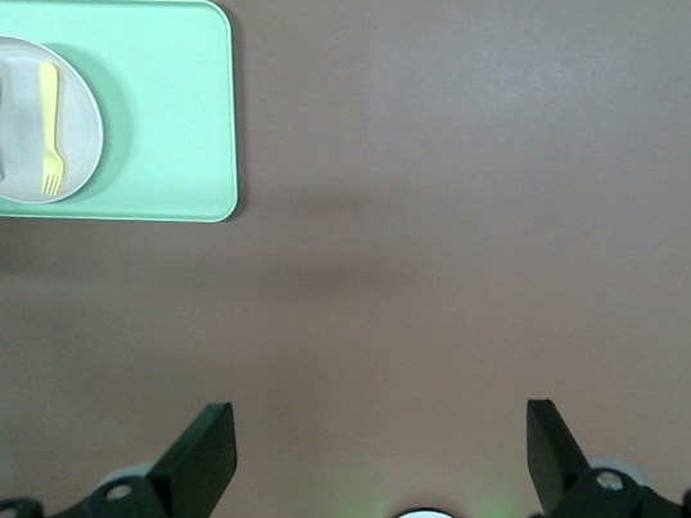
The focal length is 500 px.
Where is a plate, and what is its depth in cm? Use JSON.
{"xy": [21, 57], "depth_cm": 59.5}
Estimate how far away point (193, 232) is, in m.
0.643
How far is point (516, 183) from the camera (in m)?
0.621
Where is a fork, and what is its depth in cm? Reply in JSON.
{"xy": [53, 163], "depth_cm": 61.8}
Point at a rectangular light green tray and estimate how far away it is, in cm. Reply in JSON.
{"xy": [152, 58], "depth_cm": 59.7}
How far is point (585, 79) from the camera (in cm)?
59.3
